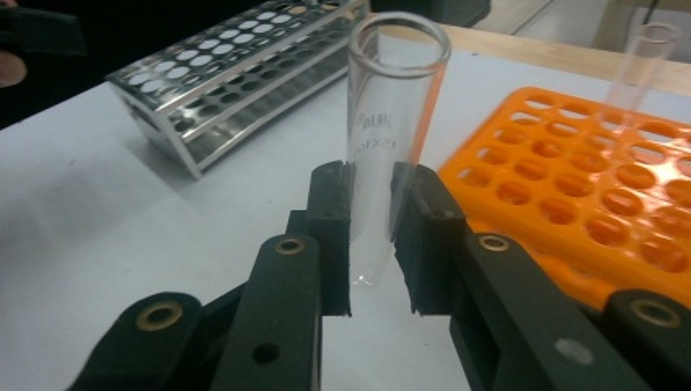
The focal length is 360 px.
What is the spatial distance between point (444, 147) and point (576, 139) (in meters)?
0.101

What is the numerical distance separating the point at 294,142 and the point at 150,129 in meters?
0.127

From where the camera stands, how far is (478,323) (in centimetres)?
7.2

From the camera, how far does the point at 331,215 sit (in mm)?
80

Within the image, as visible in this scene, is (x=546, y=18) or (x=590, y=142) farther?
(x=546, y=18)

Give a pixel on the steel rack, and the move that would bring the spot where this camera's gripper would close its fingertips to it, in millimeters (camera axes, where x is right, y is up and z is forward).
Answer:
[235, 80], offset (-107, 110, 205)

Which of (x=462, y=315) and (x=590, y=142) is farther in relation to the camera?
(x=590, y=142)

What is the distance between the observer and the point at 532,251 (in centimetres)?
18.8

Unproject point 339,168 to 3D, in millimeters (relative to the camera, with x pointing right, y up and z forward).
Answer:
(-1, 8, 101)

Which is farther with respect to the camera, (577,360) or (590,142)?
(590,142)

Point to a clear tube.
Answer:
(390, 139)

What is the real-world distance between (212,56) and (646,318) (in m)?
0.331

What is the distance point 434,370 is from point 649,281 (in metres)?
0.104

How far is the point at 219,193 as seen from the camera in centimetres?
29.4

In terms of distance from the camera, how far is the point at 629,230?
164 mm

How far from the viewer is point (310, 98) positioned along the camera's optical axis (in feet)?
1.238

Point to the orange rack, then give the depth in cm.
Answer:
[587, 202], 17.8 cm

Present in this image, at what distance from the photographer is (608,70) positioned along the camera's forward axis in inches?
14.67

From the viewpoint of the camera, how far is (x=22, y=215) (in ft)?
1.013

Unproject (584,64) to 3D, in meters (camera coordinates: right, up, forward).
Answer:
(0.264, 0.144, 0.387)
